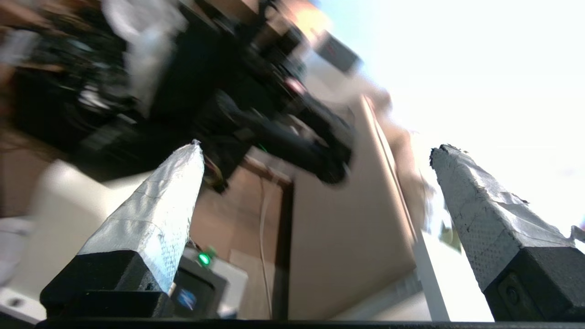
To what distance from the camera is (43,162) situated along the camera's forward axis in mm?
1012

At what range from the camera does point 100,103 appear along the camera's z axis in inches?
37.64

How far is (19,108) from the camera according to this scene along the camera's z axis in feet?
3.156

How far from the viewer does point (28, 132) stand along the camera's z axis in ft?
3.343

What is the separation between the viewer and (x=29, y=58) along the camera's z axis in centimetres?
91.7

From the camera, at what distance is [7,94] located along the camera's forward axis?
36.68 inches

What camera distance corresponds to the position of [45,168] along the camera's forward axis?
1001 mm

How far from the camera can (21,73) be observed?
90.7 centimetres

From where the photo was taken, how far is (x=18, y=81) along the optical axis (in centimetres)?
90.7
